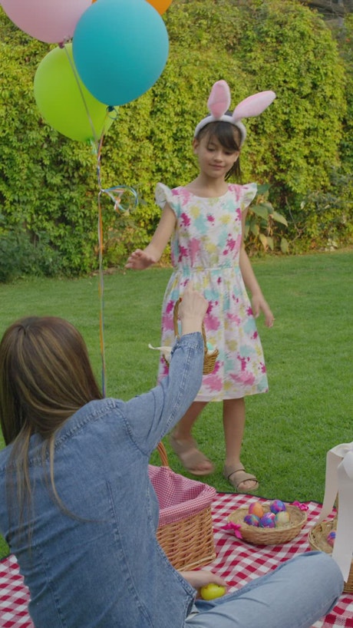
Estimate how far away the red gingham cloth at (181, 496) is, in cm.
261.5
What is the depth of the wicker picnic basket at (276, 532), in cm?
256.6
